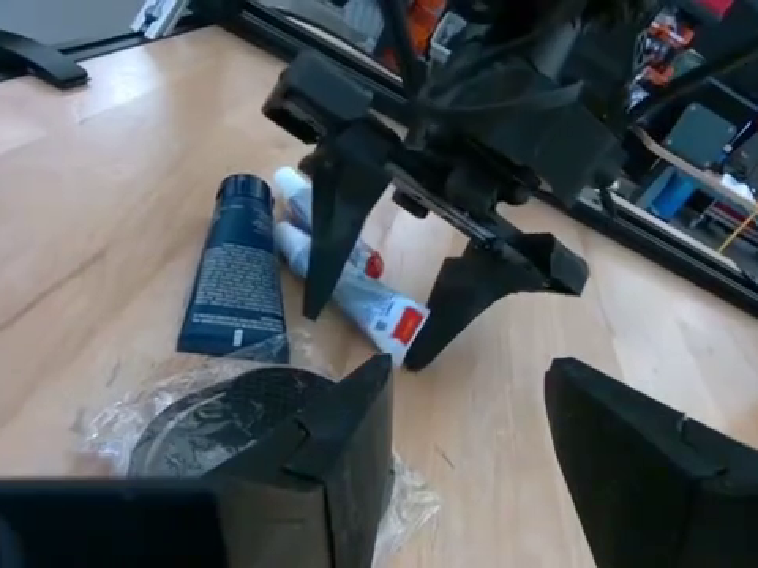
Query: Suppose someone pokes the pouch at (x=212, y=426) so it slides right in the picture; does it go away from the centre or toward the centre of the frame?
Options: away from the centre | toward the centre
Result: toward the centre
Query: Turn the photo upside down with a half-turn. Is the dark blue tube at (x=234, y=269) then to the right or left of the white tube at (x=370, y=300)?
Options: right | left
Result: right
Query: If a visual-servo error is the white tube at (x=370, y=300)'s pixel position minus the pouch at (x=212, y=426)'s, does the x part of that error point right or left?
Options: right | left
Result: right
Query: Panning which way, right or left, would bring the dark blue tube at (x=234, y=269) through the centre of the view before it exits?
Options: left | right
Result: left
